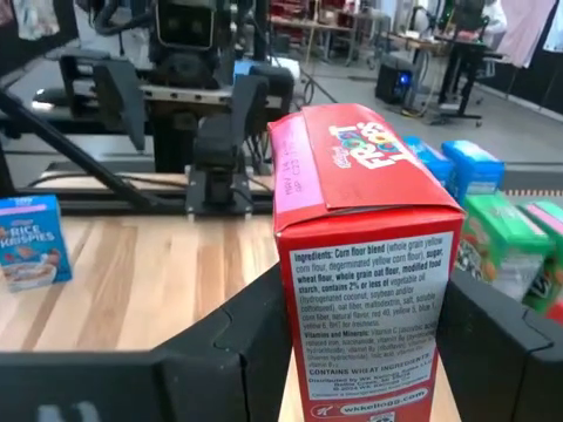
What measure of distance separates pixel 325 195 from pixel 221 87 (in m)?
0.307

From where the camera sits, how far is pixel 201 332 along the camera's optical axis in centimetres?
6.6

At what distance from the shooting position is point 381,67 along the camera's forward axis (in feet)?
16.939

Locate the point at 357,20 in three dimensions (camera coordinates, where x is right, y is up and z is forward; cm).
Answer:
(119.6, 299.5, 583.9)

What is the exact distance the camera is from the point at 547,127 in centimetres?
483.7

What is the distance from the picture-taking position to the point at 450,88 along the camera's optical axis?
15.952 ft

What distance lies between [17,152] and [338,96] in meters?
3.558

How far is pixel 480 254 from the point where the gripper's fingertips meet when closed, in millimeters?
240

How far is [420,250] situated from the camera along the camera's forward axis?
0.272ft

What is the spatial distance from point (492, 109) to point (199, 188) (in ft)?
19.210

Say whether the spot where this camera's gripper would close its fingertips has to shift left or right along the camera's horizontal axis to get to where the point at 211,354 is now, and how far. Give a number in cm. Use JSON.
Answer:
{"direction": "left", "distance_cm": 3.3}

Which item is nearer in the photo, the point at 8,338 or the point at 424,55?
the point at 8,338

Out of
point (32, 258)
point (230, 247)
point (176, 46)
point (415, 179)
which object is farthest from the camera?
point (230, 247)

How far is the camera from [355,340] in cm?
9.5

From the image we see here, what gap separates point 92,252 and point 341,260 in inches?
25.45

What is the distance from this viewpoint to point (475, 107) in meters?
5.406

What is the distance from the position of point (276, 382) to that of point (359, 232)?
39 mm

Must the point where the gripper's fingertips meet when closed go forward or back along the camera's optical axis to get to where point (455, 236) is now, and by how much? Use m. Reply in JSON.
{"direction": "back", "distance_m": 0.025}

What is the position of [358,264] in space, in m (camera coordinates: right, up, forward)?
(0.018, -0.012, 0.084)

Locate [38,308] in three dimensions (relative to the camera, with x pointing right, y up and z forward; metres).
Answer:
(-0.320, -0.130, 0.535)

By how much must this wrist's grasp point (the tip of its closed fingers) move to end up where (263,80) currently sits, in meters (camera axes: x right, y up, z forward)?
(-0.038, 0.136, 0.234)

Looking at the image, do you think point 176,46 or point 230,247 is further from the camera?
point 230,247

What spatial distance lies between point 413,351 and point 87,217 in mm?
741

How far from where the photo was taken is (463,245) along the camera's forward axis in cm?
32.2

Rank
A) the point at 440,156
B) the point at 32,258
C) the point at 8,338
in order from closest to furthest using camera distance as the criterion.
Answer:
the point at 440,156
the point at 8,338
the point at 32,258

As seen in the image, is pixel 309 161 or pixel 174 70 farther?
pixel 174 70

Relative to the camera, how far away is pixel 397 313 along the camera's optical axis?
0.300 ft
